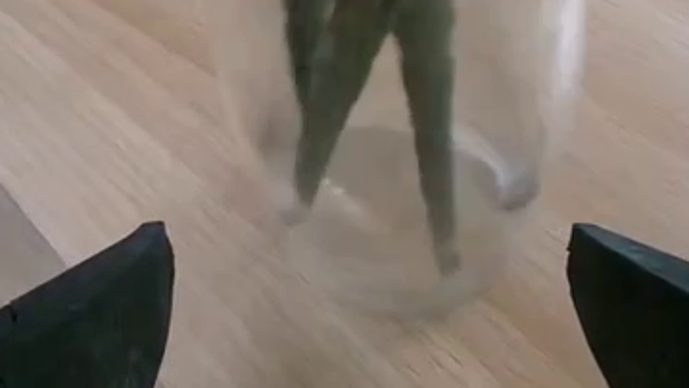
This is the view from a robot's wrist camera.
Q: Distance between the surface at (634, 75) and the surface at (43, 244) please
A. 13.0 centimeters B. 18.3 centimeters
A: B
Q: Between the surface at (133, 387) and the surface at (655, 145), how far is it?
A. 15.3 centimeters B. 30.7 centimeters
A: A
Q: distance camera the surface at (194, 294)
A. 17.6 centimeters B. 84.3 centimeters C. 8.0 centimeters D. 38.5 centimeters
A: A
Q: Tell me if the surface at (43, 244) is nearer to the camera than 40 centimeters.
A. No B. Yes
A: B
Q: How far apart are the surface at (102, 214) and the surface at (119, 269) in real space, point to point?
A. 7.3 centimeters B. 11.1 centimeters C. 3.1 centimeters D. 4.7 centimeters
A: B
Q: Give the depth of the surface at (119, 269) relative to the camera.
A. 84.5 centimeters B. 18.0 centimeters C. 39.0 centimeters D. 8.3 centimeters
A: D
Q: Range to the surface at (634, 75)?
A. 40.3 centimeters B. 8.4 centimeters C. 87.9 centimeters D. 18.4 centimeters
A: D
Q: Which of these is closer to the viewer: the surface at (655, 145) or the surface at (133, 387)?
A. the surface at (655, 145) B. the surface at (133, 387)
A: B
